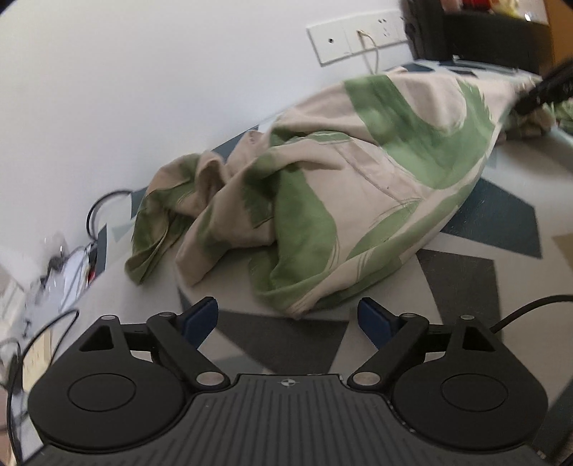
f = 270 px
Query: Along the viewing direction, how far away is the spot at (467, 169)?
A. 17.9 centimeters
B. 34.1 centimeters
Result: A
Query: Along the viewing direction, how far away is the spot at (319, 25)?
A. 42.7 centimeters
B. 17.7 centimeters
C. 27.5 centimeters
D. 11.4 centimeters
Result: A
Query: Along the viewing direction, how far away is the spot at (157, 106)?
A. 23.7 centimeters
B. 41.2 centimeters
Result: B
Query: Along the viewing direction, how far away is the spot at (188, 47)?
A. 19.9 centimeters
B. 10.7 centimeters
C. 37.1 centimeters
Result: C
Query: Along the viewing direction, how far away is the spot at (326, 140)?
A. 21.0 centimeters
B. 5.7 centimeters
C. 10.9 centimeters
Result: A
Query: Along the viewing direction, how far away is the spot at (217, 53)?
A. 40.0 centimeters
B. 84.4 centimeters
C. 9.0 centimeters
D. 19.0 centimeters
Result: A
